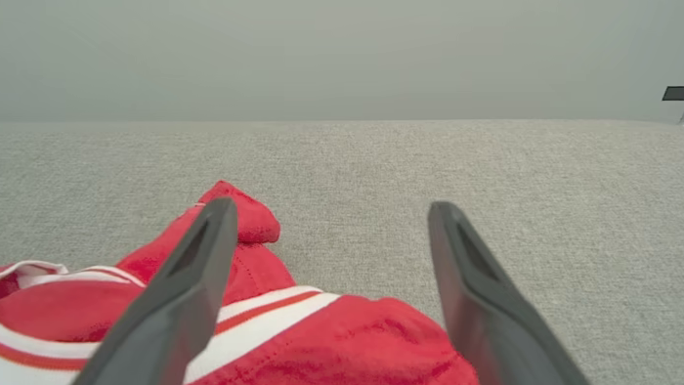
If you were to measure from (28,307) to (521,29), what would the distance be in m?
0.577

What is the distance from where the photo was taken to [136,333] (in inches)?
2.82

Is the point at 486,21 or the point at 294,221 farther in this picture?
the point at 486,21

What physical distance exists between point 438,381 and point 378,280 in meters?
0.084

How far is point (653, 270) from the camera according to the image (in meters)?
0.257

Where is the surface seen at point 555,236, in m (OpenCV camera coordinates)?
(0.118, 0.025, 0.275)

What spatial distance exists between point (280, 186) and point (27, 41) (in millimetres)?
502

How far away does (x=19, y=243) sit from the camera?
0.256 metres

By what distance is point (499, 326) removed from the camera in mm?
78

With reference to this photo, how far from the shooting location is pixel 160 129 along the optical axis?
38.7 centimetres

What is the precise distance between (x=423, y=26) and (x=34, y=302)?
0.519m

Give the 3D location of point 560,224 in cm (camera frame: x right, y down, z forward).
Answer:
(12.5, 1.8, 28.4)

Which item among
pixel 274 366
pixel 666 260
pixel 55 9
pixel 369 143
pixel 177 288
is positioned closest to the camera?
pixel 177 288

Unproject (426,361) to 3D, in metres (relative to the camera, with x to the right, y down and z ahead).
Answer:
(0.028, 0.056, 0.164)

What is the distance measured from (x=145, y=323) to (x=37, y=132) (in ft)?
1.229

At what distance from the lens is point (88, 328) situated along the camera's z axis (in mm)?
151

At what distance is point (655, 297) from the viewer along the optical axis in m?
0.242

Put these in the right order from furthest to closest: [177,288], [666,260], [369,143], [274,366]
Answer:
[369,143] → [666,260] → [274,366] → [177,288]

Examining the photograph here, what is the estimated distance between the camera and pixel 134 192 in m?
0.299

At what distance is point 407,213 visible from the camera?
0.288m

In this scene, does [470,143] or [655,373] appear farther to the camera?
[470,143]

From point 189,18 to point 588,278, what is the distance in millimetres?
515
